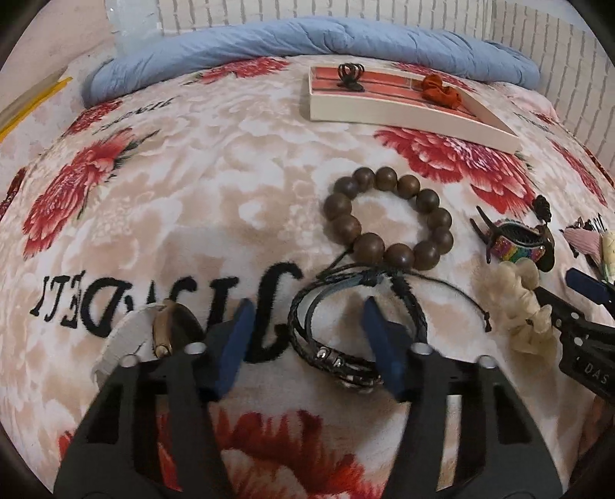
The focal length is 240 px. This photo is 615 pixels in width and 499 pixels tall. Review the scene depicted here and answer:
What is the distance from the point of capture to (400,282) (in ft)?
0.41

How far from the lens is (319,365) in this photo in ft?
0.33

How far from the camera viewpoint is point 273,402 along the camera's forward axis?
0.306 ft

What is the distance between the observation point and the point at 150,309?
0.10 metres

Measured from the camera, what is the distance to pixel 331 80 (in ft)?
1.23

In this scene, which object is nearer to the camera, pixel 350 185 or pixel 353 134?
pixel 350 185

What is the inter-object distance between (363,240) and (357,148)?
0.12m

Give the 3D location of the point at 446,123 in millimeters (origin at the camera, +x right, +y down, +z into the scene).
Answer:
(176, -154, 235)

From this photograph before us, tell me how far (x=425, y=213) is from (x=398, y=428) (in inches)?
5.82

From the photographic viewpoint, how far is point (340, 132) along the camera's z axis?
0.23 m

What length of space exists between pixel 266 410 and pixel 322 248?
3.89 inches

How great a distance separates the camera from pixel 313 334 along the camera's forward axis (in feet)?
0.38

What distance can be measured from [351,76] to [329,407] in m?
0.43

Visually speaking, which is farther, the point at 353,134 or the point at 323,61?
the point at 323,61

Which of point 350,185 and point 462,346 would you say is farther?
point 350,185

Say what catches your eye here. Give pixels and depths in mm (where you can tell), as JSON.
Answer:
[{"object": "braided bracelet", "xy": [331, 346]}, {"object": "bead bracelet", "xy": [388, 219]}, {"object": "black leather bracelet", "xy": [358, 326]}, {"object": "blanket", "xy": [200, 184], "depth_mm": 184}]

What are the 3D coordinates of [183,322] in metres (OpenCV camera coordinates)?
(-0.059, 0.037, 0.099)

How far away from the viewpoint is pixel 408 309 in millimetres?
117
